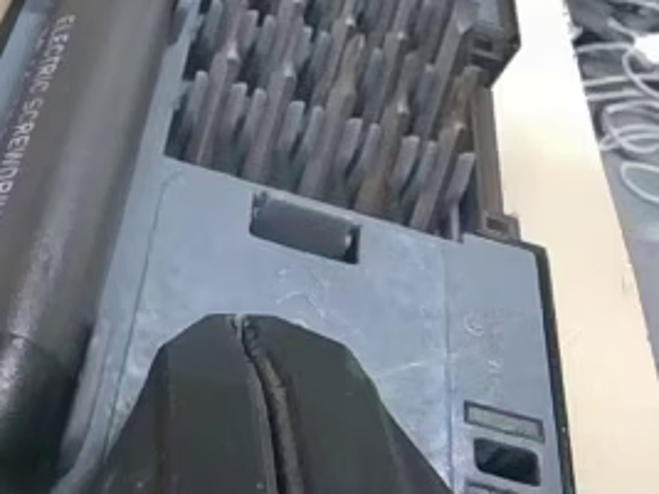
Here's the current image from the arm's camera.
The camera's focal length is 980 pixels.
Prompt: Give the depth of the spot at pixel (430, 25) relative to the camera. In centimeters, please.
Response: 16.2 cm.

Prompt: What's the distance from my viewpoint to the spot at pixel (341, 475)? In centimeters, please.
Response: 6.8 cm.

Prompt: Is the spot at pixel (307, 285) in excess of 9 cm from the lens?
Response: Yes.

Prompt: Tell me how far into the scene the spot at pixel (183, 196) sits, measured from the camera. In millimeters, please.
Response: 120 mm.

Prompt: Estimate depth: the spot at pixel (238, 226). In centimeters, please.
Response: 12.1 cm.

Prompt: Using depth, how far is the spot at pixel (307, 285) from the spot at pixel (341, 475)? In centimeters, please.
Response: 5.3 cm.

